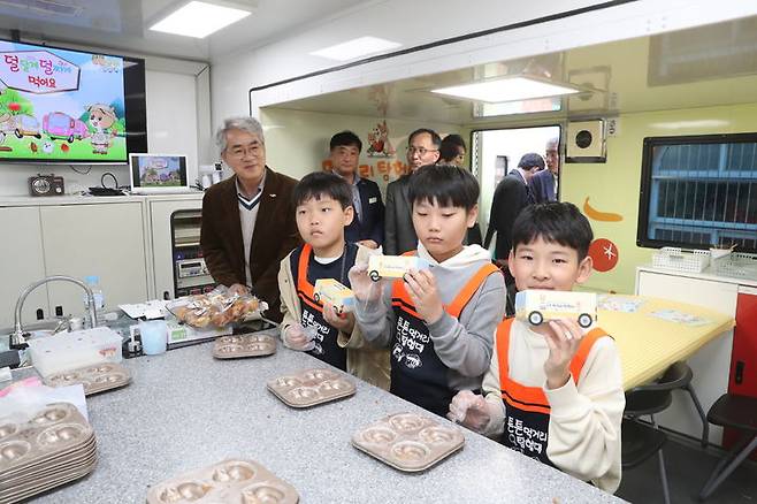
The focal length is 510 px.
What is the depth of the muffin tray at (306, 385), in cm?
151.1
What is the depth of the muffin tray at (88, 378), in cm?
158.9
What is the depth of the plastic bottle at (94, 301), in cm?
215.8
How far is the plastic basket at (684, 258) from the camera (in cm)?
324.4
